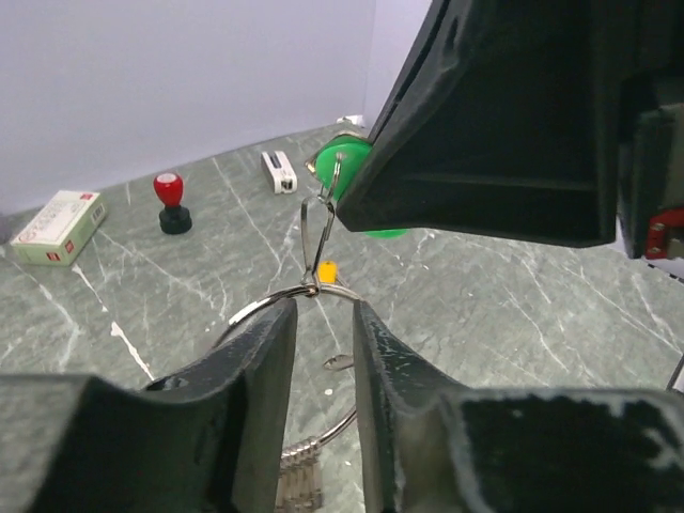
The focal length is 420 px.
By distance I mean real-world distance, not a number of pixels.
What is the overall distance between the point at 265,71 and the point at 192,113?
153 mm

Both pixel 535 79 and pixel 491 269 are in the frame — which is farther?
pixel 491 269

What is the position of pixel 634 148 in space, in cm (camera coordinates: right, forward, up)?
(5.3, 7.5, 2.0)

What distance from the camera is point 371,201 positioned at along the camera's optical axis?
129mm

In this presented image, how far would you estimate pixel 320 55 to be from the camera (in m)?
0.801

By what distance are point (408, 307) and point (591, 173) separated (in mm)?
404

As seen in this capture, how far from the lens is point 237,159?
73.3 centimetres

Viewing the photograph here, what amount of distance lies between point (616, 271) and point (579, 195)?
0.570 m

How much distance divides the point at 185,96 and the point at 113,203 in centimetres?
20.9

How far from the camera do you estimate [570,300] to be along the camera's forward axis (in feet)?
1.697

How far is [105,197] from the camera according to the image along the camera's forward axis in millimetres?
611

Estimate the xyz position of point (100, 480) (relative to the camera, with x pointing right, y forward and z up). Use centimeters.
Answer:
(-2.2, 3.9, -2.1)

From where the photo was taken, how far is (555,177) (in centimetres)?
9.6

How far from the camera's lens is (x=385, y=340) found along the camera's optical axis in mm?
102

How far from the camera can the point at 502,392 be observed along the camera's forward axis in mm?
33

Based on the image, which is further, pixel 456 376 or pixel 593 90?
pixel 456 376

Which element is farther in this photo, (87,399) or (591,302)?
(591,302)
